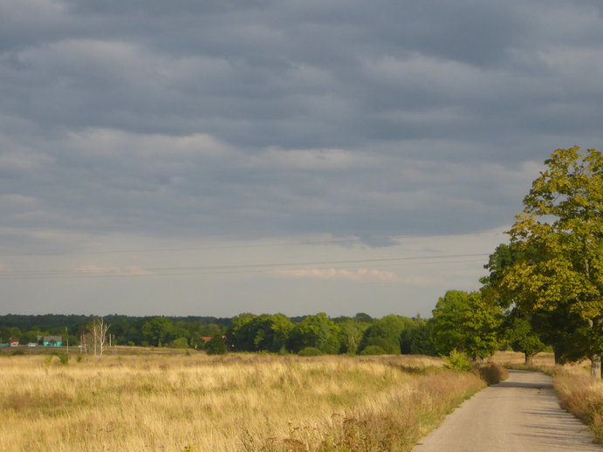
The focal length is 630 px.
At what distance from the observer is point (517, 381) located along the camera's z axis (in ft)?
142

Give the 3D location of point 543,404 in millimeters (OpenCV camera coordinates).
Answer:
(9665, 7159, 25109)

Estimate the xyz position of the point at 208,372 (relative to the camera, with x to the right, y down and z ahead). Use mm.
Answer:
(-5324, 8339, 35205)

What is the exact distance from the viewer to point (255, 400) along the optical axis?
73.7 feet

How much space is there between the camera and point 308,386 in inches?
1121

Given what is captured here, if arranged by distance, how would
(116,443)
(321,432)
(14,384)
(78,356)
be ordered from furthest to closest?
(78,356), (14,384), (116,443), (321,432)

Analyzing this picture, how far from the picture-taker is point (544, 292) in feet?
108

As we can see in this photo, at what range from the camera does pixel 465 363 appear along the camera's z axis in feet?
133

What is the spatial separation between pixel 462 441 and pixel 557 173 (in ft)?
81.0

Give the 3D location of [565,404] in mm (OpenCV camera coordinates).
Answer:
(9661, 6542, 22970)

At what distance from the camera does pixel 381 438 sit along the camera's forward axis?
36.2 feet

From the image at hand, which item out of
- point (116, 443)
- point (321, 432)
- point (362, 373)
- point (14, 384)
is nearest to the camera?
point (321, 432)

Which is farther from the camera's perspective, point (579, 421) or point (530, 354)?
point (530, 354)

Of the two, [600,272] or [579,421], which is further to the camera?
[600,272]

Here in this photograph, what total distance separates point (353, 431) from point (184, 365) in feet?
150

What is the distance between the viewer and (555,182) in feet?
115

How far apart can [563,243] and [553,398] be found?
922cm

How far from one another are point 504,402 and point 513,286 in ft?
30.4

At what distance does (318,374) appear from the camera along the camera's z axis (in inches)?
1335

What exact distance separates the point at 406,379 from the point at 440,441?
18.3 metres

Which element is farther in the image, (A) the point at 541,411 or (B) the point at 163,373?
(B) the point at 163,373

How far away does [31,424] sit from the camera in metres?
17.9

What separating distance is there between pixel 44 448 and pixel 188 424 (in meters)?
4.09
